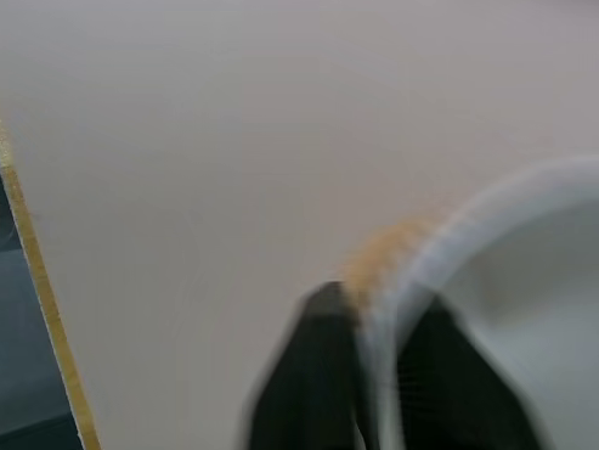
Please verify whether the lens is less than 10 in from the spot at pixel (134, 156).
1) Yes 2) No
1

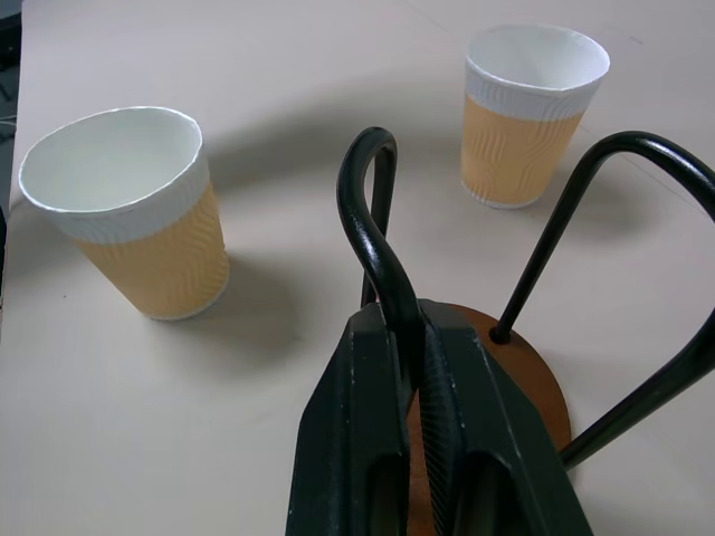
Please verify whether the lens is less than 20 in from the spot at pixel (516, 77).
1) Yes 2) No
1

